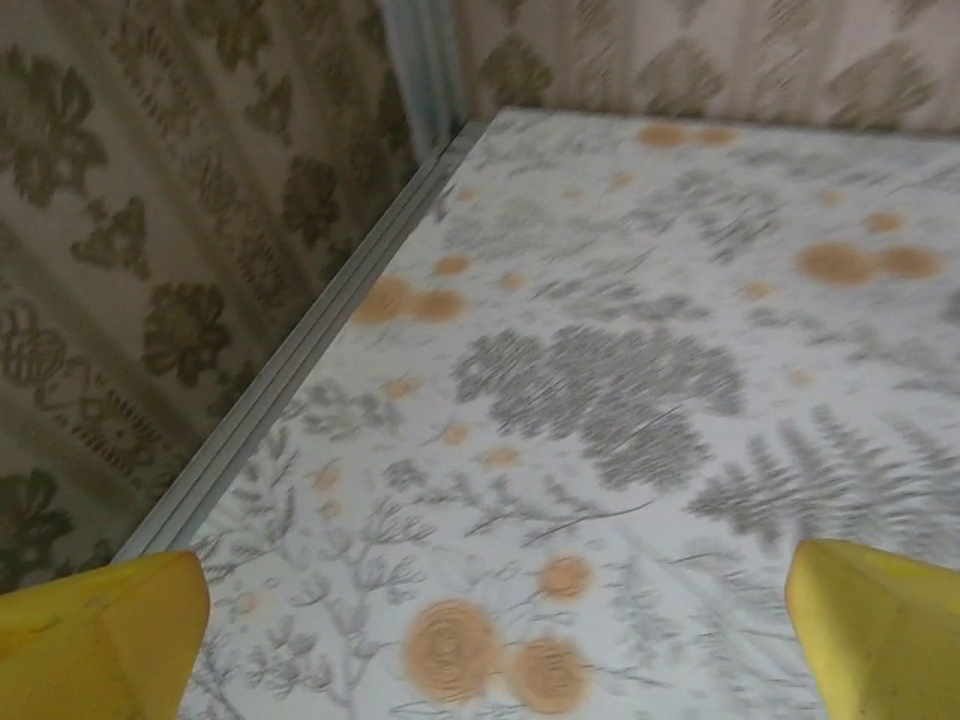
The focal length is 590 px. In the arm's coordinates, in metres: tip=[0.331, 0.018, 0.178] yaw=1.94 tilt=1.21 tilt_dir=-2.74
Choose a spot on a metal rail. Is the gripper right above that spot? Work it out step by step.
Metal rail: pixel (287, 377)
Going straight down, the gripper lands: below the picture
Gap right in the picture ~ -0.144 m
Gap up in the picture ~ 0.205 m
Picture right, in the arm's axes = (cos(yaw), sin(yaw)) = (cos(1.94), sin(1.94)) = (-0.361, 0.933)
Picture up, in the arm's axes = (-sin(yaw), cos(yaw)) = (-0.933, -0.361)
Move = gap right * picture right + gap up * picture up = -0.144 * (-0.361, 0.933) + 0.205 * (-0.933, -0.361) = (-0.139, -0.208) m
New position = tip + move = (0.331, 0.018) + (-0.139, -0.208) = (0.192, -0.190) m
Distance to move = sqrt((-0.139)**2 + (-0.208)**2) = 0.250 m
Lined up (within 0.02 m)? 0.250 >= 0.02, so no
